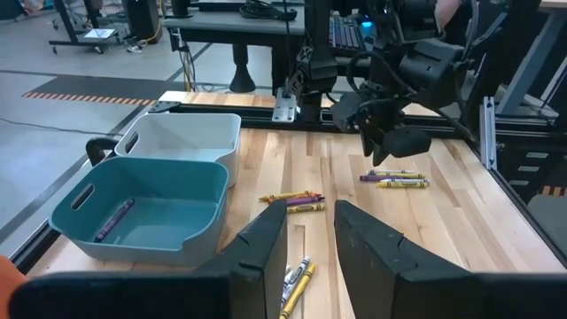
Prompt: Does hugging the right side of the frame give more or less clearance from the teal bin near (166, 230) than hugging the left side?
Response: more

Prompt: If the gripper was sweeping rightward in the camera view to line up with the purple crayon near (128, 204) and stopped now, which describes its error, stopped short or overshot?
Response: overshot

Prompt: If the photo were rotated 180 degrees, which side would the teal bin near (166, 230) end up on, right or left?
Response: right

